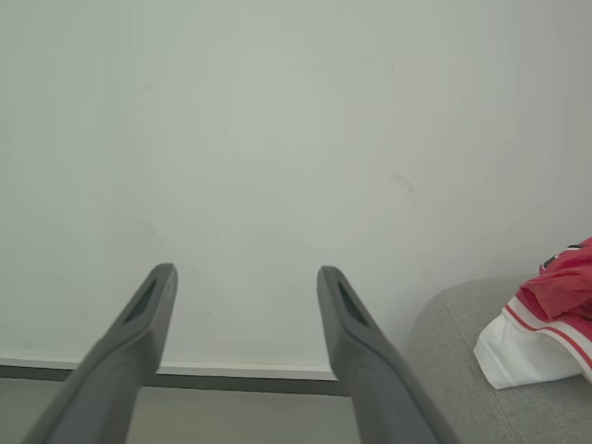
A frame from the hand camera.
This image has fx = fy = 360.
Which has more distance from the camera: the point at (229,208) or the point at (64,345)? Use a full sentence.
When the point at (64,345) and the point at (229,208) are compared by camera distance, the farther is the point at (64,345).

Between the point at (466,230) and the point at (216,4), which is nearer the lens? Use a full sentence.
Of the point at (216,4) and the point at (466,230), the camera is closer to the point at (216,4).

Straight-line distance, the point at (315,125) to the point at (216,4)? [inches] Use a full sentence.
The estimated distance from the point at (216,4) to the point at (315,125) is 8.4 inches.

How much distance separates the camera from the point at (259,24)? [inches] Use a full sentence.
The point at (259,24) has a depth from the camera of 20.2 inches.

